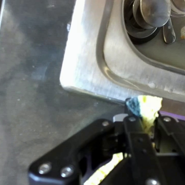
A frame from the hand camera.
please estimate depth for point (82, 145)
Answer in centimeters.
9.9 centimeters
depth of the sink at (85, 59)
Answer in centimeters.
15.0 centimeters
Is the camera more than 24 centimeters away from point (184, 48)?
yes
